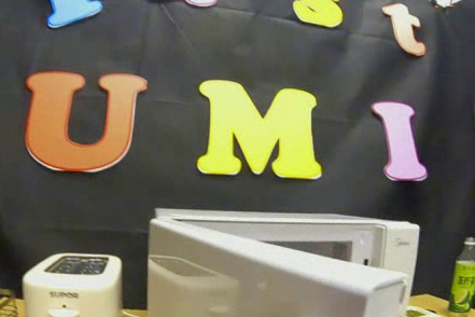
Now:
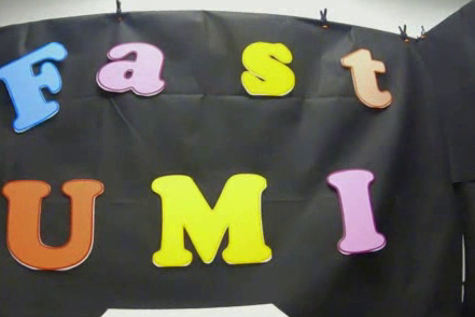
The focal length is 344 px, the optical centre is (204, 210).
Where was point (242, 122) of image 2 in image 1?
[293, 43]
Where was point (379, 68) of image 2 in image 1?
[415, 22]
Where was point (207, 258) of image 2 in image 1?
[256, 168]
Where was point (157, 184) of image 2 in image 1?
[206, 87]
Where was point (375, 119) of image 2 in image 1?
[412, 64]
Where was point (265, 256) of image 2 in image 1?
[315, 172]
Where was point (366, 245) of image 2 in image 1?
[410, 174]
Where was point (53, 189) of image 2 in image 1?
[88, 82]
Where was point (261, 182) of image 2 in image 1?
[311, 100]
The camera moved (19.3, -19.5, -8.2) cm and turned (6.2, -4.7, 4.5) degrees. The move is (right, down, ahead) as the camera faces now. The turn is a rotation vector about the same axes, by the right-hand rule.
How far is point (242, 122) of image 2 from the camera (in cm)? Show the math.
In image 1: (293, 43)
Lens distortion: too large to triangulate
Estimated depth ≈ 104.3 cm
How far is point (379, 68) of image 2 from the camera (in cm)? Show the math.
In image 1: (415, 22)
Lens distortion: too large to triangulate
Estimated depth ≈ 109.8 cm
